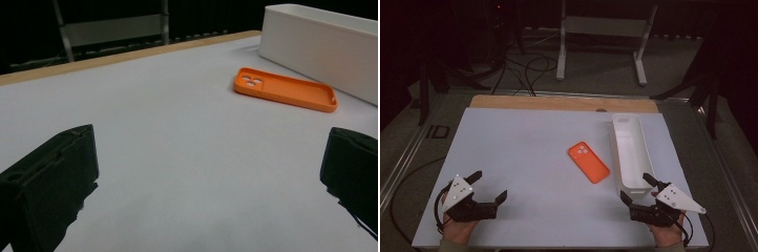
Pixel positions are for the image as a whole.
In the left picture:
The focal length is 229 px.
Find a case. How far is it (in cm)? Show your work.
Position in the image: (284, 89)
Endpoints: (234, 78), (337, 101)
Apparent size = sqrt((337 - 234)**2 + (101 - 78)**2) = 106 px
Real size ~ 15.7 cm
Distance from the camera = focal length * real size / apparent size = 229 * 15.7 / 106 = 33.9 cm
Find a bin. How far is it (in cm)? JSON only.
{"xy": [343, 49], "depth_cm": 34.7}
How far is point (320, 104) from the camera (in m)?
0.32
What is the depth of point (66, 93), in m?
0.34
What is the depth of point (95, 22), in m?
1.59
